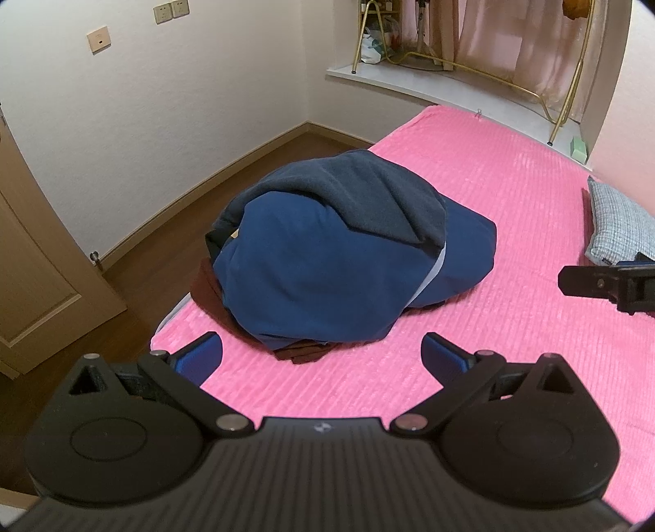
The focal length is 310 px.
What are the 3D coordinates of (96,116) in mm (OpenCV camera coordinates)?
(-1082, -699, 1019)

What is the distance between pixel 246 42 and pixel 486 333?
183.0cm

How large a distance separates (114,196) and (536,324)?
187.0 cm

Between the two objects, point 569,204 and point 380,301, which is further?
point 569,204

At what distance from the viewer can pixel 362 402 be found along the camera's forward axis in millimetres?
499

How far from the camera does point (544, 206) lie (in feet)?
2.718

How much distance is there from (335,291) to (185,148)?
1503mm

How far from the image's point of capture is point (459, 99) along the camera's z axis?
138.4 cm

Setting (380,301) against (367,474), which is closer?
(367,474)

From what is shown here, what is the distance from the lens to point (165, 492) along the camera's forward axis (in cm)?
3.7

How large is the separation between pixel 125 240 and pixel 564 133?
263.6 cm

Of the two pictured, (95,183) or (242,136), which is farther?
(242,136)

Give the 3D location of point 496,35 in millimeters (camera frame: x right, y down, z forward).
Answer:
(1080, -1440, 1281)

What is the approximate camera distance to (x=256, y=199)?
1.568 ft

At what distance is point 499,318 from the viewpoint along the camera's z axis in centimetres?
60.5

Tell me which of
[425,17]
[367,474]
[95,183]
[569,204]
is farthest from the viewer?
[425,17]

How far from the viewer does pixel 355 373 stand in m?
0.539

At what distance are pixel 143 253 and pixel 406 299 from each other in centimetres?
161.7

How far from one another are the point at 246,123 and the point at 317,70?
616mm

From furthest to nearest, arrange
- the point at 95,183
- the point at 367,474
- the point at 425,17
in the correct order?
the point at 425,17
the point at 95,183
the point at 367,474

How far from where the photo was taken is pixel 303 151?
210.9 cm

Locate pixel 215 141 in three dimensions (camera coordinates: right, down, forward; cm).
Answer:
(-66.6, -75.1, 168.2)

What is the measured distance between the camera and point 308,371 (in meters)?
0.537
